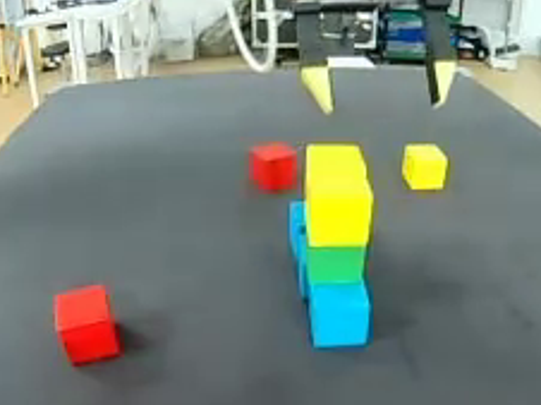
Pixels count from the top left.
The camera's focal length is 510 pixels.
<question>In top-left-origin pixel coordinates, would checking whether the y of the yellow cube at pixel (341, 204) is below the y of the red cube at pixel (84, 324) numerically return true?</question>
<answer>yes</answer>
<question>Would a line sliding down from the top of the photo reach the yellow cube at pixel (341, 204) before the blue cube at pixel (341, 305)?</question>
<answer>yes</answer>
<question>Project the centers of the yellow cube at pixel (341, 204) and the red cube at pixel (84, 324) onto the image's horizontal axis. Which end of the resulting interval, left or right, comes from the yellow cube at pixel (341, 204)?</question>
<answer>right</answer>
<question>If the blue cube at pixel (341, 305) were shoved sideways into the red cube at pixel (84, 324), which side of the blue cube at pixel (341, 305) would take the hit, right or left, as the camera sees it?</question>
<answer>left</answer>
